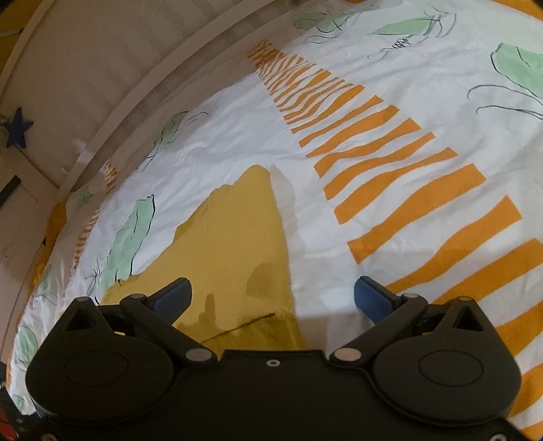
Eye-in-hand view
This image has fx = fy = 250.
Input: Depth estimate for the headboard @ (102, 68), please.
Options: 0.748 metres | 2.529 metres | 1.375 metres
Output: 0.748 metres
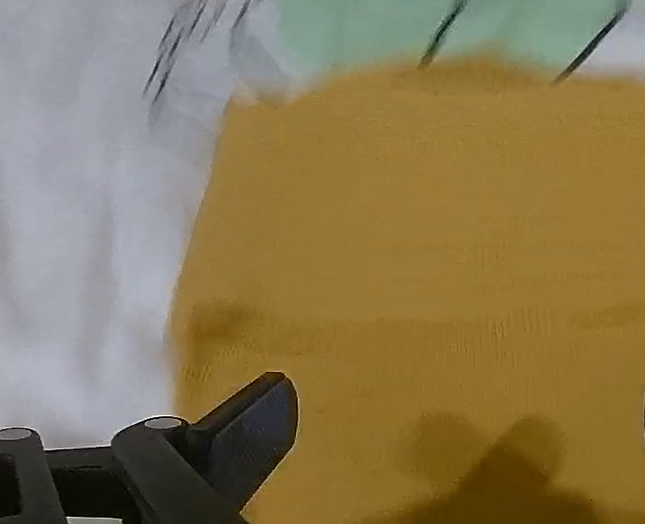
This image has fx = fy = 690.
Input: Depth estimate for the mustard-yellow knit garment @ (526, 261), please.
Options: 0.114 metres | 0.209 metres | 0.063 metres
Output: 0.209 metres
